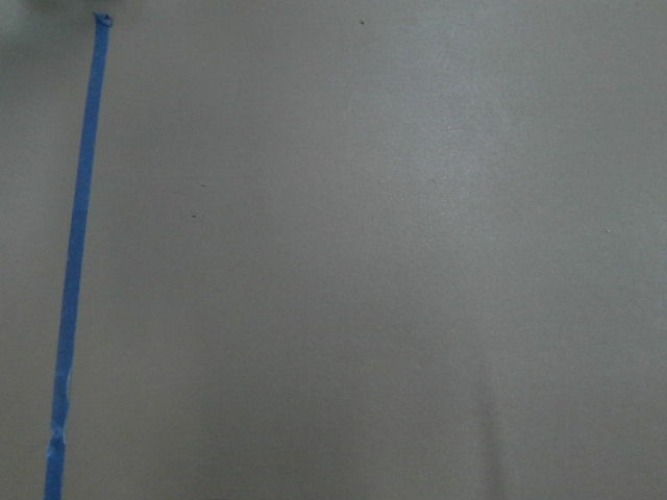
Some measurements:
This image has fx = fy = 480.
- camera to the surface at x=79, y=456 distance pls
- 26.9 centimeters or so.
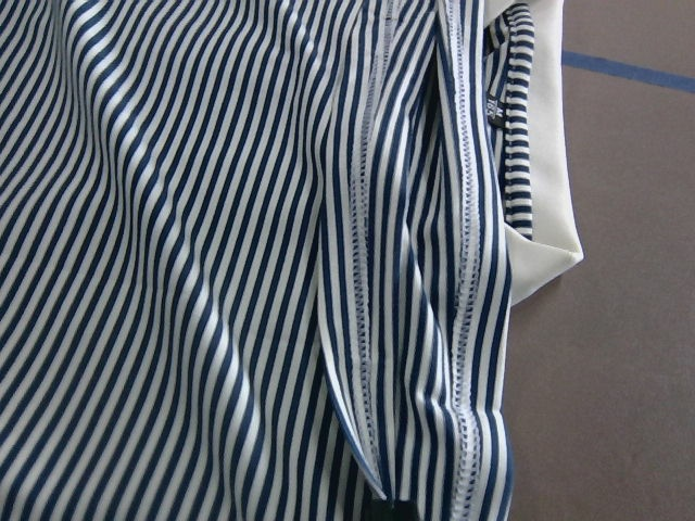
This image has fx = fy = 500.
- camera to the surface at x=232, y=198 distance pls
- 21.3 centimeters or so.
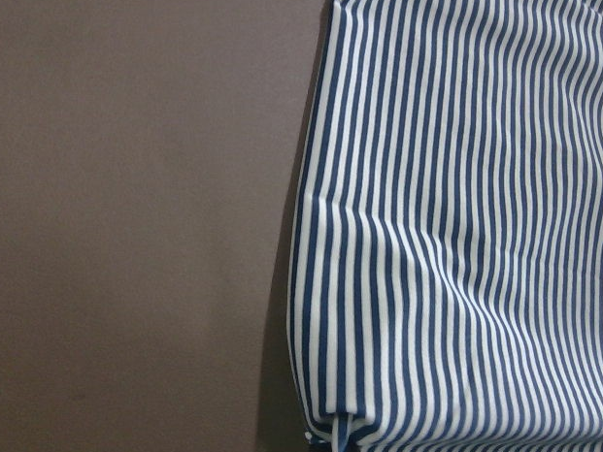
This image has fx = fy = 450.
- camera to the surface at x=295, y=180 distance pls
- 19.7 centimeters or so.
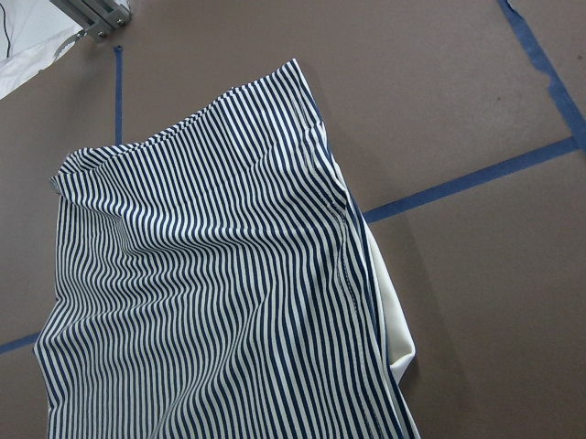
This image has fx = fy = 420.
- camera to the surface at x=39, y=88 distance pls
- 61.5 centimeters or so.
